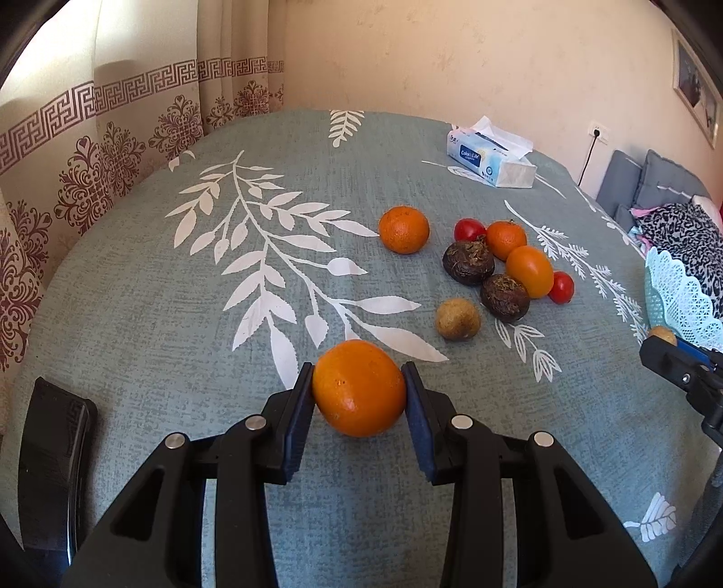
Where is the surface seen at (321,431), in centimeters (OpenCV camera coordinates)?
(-1.8, 6.3, 12.0)

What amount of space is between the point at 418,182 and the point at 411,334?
0.214m

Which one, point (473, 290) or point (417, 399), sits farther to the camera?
point (473, 290)

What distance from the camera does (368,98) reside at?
88.5 centimetres

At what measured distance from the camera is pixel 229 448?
63 millimetres

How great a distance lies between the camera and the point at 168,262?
0.184 meters

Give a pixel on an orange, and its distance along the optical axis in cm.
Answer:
(359, 388), 9.7 cm

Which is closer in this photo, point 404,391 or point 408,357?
point 404,391

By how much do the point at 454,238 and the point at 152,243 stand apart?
270mm

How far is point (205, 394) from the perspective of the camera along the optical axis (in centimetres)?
12.5

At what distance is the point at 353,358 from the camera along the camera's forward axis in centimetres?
10.5

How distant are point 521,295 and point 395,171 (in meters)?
0.225

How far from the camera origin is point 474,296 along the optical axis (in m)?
0.193

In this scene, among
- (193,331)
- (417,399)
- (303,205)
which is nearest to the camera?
(417,399)

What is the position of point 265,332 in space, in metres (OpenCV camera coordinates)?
(-0.054, 0.020, 0.157)

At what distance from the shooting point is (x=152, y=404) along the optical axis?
0.371ft

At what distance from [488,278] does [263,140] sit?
1.292ft

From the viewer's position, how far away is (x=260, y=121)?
42.1cm
